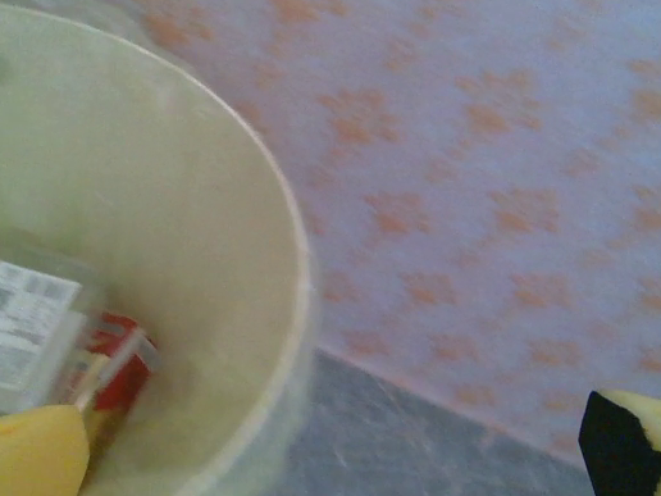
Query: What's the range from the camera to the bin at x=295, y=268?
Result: ~0.245 m.
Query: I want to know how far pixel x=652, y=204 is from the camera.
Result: ~0.343 m.
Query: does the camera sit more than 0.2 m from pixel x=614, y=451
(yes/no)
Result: No.
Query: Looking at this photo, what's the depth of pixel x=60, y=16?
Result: ~0.268 m.
